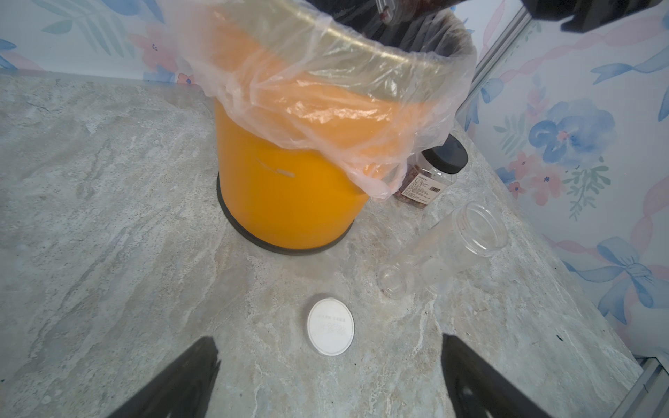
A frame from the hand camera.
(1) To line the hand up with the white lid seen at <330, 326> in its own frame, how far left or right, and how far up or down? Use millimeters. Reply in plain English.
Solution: It's 1 mm to the right and 162 mm down.
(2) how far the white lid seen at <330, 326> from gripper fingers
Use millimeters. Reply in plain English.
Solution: The gap is 213 mm.
